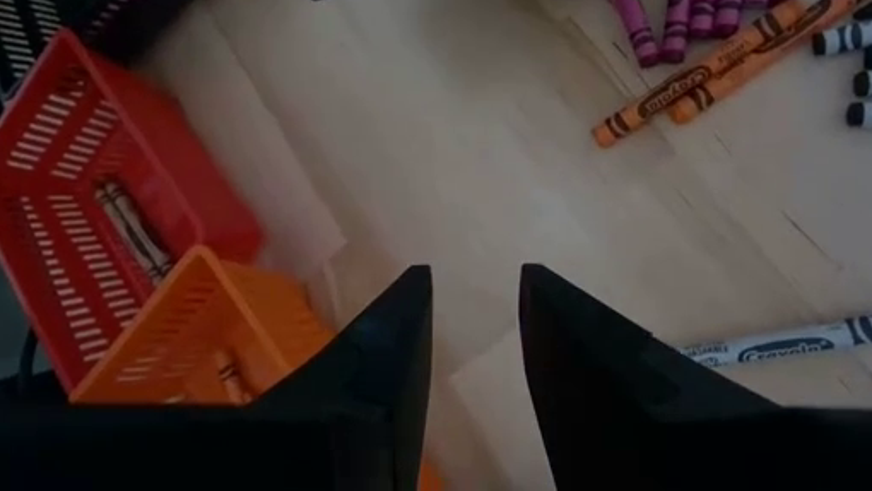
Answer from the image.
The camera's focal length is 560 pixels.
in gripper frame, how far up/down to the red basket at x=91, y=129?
0.028 m down.
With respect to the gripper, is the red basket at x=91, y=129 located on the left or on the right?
Left.
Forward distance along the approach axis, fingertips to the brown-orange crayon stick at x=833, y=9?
0.107 m.
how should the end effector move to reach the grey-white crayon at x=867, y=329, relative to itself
0.136 m to the right, 0.053 m down and 0.059 m forward.
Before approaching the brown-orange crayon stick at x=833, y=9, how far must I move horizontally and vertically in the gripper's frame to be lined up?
0.133 m to the right and 0.046 m up.
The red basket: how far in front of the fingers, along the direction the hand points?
0.222 m.
